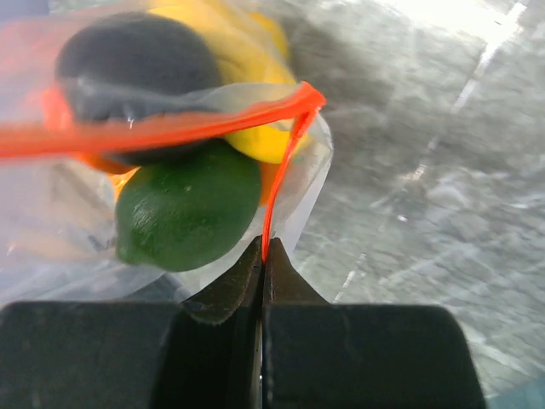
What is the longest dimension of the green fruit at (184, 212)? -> 7.9 centimetres.
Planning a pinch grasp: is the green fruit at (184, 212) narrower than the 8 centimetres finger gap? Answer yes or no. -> yes
